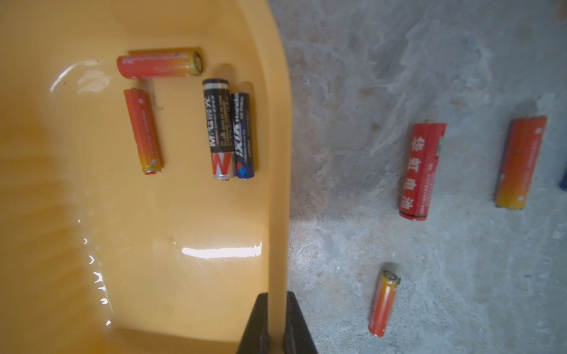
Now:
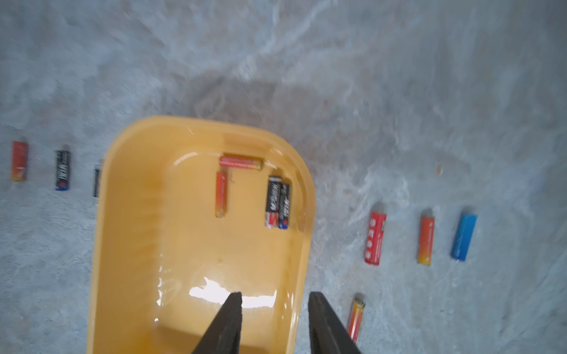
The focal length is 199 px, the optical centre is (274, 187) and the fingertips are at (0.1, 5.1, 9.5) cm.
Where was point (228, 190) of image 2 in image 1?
[156, 124]
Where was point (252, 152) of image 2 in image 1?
[180, 40]
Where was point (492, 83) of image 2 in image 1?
out of view
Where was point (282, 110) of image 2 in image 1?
out of view
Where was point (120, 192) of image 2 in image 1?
out of view
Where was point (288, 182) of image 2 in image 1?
[245, 89]
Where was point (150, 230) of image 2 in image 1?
[54, 207]
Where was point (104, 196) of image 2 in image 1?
out of view
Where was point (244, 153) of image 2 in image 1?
[166, 46]
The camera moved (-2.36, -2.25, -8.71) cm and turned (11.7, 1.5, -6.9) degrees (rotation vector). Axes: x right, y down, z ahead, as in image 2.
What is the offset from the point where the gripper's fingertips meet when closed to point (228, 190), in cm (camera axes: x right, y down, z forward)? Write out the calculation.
In image 1: (156, 124)
Lens distortion: small
Corrected for the turn = (156, 124) rotated by (-11.7, -1.5, 6.9) degrees = (161, 153)
Parallax in x = 161 - 228 = -67 px
Pixels from centre = 161 - 274 = -113 px
Depth = (focal length * move right - pixels from centre * move ahead) / parallax = (199 * (-2.36) - (-113) * (-8.71)) / (-67) = (-469.64 - 984.23) / (-67) = -1453.87 / (-67) = 21.7 cm
Right of the camera = (x - centre x) * depth / focal length = (228 - 274) * 21.7 / 199 = -5.0 cm
Down from the camera = (y - centre y) * depth / focal length = (190 - 187) * 21.7 / 199 = 0.3 cm
From the fingertips = (right, down, depth) - fingertips = (-5.0, 0.3, 21.7) - (0.1, 5.1, 9.5) = (-5.1, -4.8, 12.2) cm
Between the fingers? no
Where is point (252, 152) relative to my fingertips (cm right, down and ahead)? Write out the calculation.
In image 1: (180, 40)
Lens distortion: small
Corrected for the turn = (180, 40) rotated by (-11.7, -1.5, 6.9) degrees = (199, 85)
Parallax in y = 85 - 152 = -67 px
Pixels from centre = 85 - 187 = -102 px
Depth = (focal length * move down - pixels from centre * move ahead) / parallax = (199 * (-2.25) - (-102) * (-8.71)) / (-67) = (-447.75 - 888.42) / (-67) = -1336.17 / (-67) = 19.9 cm
Right of the camera ~ -2.2 cm
Down from the camera ~ -3.2 cm
From the fingertips = (right, down, depth) - fingertips = (-2.2, -3.2, 19.9) - (0.1, 5.1, 9.5) = (-2.3, -8.3, 10.4) cm
Between the fingers? no
